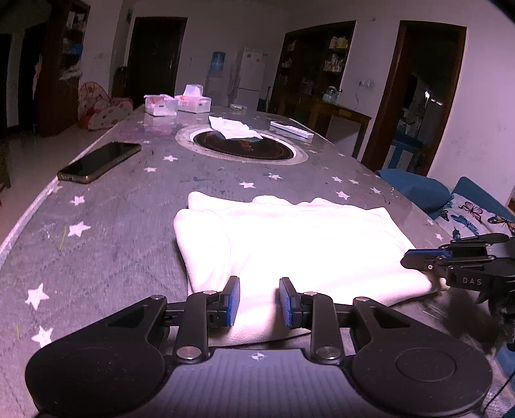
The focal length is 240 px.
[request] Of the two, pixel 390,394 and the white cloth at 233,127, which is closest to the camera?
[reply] pixel 390,394
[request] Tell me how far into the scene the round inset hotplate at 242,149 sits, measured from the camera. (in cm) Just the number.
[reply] 49.8
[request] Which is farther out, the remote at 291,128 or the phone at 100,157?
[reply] remote
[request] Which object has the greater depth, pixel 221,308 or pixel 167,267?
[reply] pixel 167,267
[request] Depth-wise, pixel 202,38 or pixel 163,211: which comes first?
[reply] pixel 163,211
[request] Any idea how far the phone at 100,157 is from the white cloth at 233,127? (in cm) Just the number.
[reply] 40.8
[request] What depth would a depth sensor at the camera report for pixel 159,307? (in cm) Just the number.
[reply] 8.4
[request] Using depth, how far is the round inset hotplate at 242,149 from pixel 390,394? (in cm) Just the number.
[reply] 50.6
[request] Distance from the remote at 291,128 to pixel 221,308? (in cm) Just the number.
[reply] 74.8
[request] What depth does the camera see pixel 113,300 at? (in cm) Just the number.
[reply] 14.6
